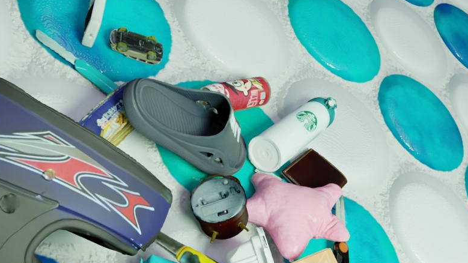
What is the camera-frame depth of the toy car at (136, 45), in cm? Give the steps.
Opposite edges: (109, 37), (163, 54)
True span across the view ≈ 9.2 cm
Span in the image = √((163 - 109)² + (54 - 37)²) = 57 px
Focal length ≈ 550 px
Distance from the camera = focal length · true span / span in the image = 550 · 9.2 / 57 = 88.8 cm
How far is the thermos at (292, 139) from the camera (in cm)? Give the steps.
Opposite edges: (250, 161), (336, 103)
True span across the view ≈ 18.5 cm
Span in the image = √((336 - 250)² + (161 - 103)²) = 104 px
Distance from the camera = focal length · true span / span in the image = 550 · 18.5 / 104 = 97.8 cm
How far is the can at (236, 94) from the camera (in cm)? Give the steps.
Opposite edges: (202, 89), (266, 80)
True span across the view ≈ 11.2 cm
Span in the image = √((266 - 202)² + (89 - 80)²) = 65 px
Distance from the camera = focal length · true span / span in the image = 550 · 11.2 / 65 = 94.8 cm
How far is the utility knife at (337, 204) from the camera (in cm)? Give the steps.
Opposite edges: (255, 169), (345, 222)
True span across the view ≈ 18.3 cm
Span in the image = √((345 - 255)² + (222 - 169)²) = 104 px
Distance from the camera = focal length · true span / span in the image = 550 · 18.3 / 104 = 96.8 cm
